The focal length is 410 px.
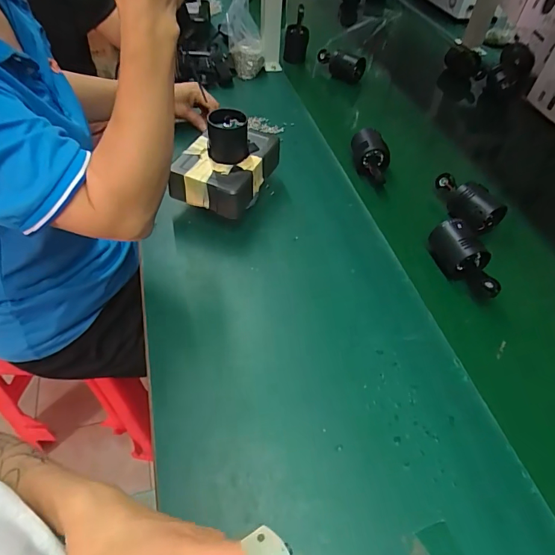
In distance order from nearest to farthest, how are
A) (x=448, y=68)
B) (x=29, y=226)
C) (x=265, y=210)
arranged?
(x=29, y=226), (x=265, y=210), (x=448, y=68)

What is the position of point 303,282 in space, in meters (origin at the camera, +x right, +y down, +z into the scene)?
(0.033, 0.007, 0.533)

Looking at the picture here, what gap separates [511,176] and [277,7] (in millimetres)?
723

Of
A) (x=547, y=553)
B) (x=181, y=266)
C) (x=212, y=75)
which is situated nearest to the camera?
(x=547, y=553)

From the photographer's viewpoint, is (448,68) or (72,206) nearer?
(72,206)

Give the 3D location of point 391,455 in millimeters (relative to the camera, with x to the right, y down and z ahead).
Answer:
(112, 176, 403)

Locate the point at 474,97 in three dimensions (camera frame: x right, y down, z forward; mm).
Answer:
(502, -459, 1044)

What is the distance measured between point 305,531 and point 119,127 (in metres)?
0.417

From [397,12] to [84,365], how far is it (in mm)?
1737

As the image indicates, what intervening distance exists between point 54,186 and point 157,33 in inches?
7.05

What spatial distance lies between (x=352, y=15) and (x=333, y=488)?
5.398ft

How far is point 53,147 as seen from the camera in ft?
1.333

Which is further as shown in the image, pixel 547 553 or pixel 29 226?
pixel 29 226

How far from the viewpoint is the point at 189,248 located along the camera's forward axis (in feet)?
1.916

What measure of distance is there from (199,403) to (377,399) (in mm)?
191

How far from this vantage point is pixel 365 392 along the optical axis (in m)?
0.445

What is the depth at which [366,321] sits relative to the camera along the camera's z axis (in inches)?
20.17

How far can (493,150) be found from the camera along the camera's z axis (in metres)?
1.089

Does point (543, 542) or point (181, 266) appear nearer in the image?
point (543, 542)

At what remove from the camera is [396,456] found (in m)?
0.402

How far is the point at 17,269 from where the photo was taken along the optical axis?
0.565m

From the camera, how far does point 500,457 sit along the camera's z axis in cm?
40.5

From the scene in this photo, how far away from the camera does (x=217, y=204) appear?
22.44 inches
